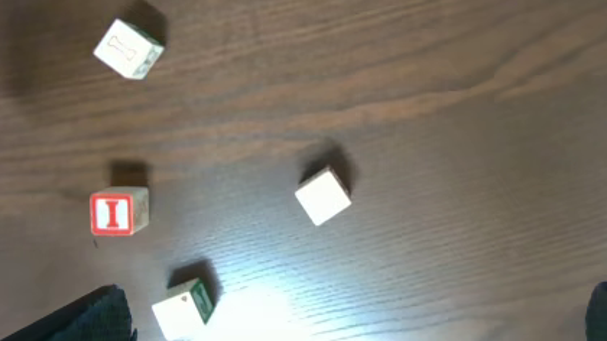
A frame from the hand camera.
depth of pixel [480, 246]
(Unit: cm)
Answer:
36.6
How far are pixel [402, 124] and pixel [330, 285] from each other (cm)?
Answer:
14.1
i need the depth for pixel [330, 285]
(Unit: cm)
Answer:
38.1
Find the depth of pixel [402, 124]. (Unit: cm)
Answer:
35.8
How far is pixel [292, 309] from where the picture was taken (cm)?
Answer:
38.7
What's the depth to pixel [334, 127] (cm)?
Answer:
36.3
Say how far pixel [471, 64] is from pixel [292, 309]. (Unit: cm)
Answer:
24.1
